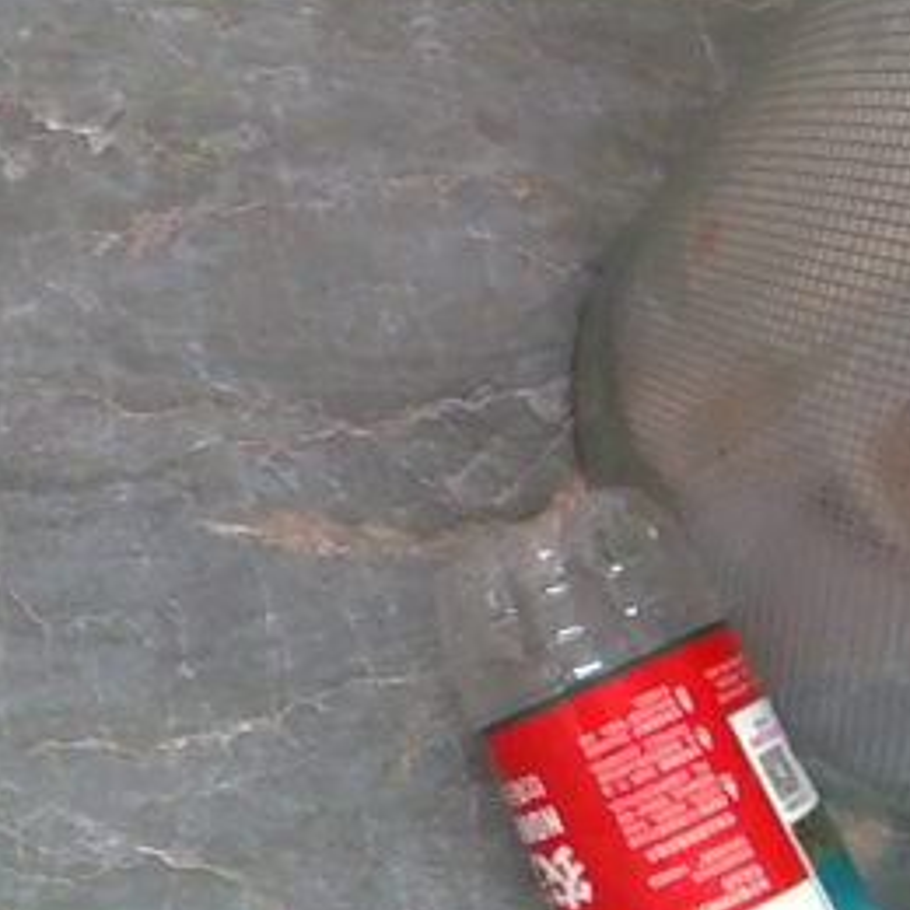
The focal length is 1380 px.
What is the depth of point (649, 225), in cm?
38.3
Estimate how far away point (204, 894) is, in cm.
30.9
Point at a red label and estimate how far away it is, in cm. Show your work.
Location: (656, 834)
Edge pixels: (533, 857), (752, 762)
Size in the image = √((752 − 533)² + (857 − 762)²) = 239 px
Real size ≈ 5.0 cm
Depth = focal length × real size / size in the image = 1380 × 5.0 / 239 = 28.9 cm
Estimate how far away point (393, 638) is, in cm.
34.5
